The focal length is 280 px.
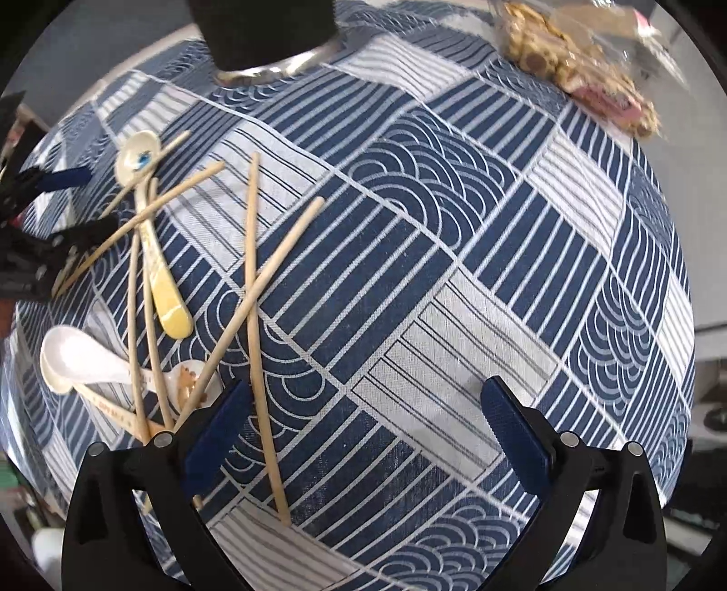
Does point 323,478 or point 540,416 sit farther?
point 323,478

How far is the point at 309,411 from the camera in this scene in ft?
0.364

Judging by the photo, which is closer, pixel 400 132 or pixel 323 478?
pixel 323 478

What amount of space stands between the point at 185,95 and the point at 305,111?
12.5 cm

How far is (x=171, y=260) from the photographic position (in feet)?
0.403

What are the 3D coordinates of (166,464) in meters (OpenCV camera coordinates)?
(-0.052, 0.044, 0.051)

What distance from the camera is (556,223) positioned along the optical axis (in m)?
0.123

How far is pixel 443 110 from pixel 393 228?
0.091 metres

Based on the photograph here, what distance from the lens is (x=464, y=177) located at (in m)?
0.127

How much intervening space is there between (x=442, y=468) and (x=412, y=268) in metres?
0.091

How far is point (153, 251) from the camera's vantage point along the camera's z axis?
116 millimetres

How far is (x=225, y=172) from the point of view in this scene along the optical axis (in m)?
0.131

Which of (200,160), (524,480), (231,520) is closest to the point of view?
(524,480)

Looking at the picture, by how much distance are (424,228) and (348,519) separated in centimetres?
14.1

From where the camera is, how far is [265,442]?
0.107 metres

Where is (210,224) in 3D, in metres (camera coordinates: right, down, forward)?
(-0.078, -0.039, 0.125)

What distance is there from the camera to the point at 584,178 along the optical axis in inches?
5.08

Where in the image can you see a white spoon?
[77,358]
